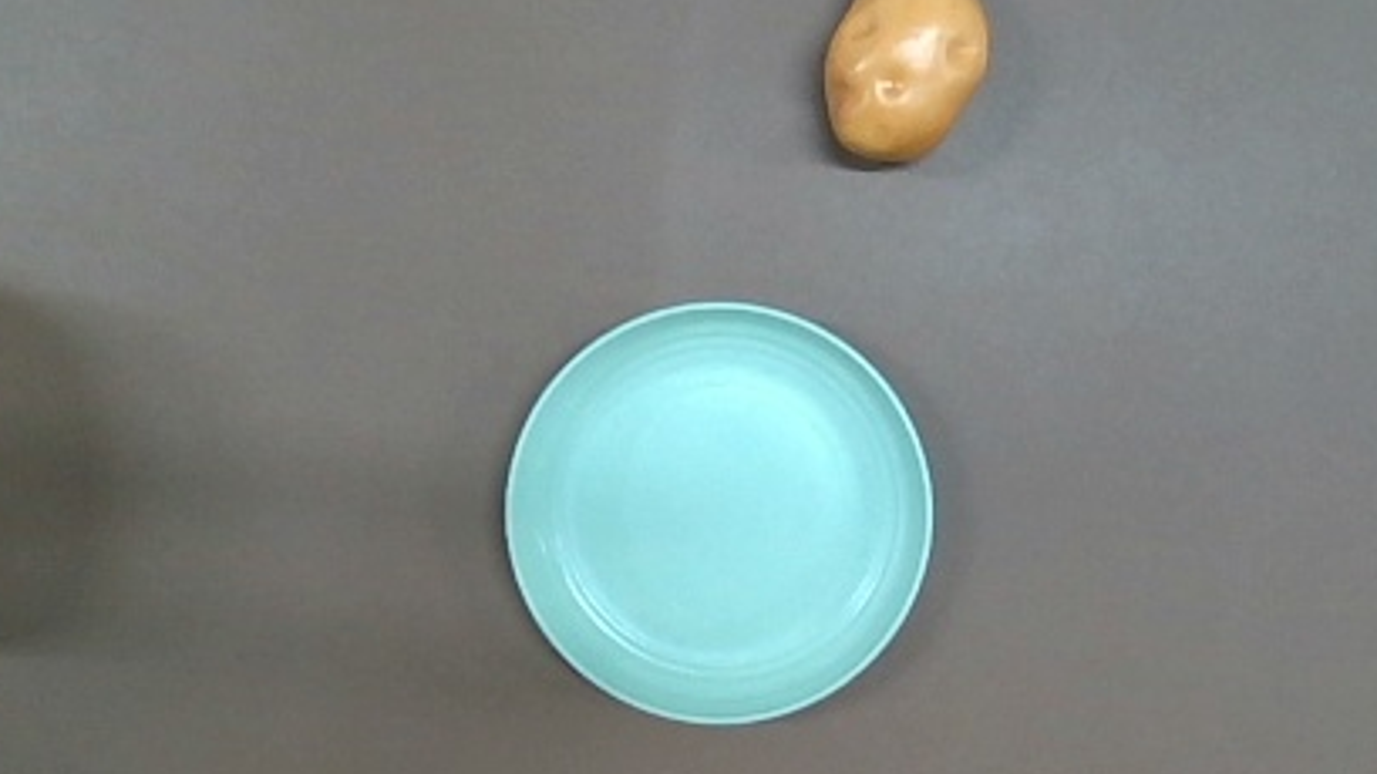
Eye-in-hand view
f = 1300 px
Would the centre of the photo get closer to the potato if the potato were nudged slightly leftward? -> Yes
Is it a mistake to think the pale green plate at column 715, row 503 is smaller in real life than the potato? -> Yes
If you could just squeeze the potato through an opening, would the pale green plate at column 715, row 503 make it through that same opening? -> No
